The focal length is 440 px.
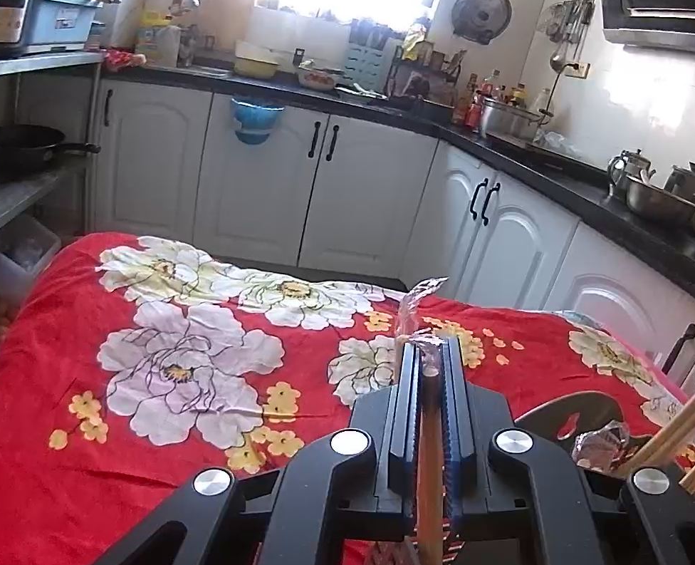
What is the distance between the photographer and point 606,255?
2.366ft

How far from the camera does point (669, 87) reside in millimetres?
1058

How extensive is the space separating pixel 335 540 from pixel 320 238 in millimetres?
1581

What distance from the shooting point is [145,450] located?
274 millimetres

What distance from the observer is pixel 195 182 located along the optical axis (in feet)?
4.740

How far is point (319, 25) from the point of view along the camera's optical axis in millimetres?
1734

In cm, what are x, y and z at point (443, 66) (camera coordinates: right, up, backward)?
(41.4, 99.3, -181.3)

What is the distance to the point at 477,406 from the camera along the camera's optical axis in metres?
0.092

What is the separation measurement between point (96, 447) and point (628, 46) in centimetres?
185.0

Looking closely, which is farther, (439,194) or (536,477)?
(439,194)

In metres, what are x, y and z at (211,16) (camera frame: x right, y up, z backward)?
(-0.644, 1.131, -1.603)

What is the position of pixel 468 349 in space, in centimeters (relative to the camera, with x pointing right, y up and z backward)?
(13.1, -7.4, -46.6)

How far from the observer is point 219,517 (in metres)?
0.064

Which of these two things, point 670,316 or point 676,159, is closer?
point 670,316

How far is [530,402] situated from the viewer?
0.411 meters

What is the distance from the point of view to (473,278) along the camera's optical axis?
1.214 metres

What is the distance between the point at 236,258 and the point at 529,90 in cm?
153.9

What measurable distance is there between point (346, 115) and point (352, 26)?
26.45 inches

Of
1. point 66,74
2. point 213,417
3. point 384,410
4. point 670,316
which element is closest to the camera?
point 384,410

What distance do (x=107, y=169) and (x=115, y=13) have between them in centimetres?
62.8

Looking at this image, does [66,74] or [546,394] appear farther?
[66,74]

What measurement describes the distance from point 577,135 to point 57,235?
194.1cm

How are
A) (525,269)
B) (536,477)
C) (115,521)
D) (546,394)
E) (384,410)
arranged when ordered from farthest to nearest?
1. (525,269)
2. (546,394)
3. (115,521)
4. (384,410)
5. (536,477)
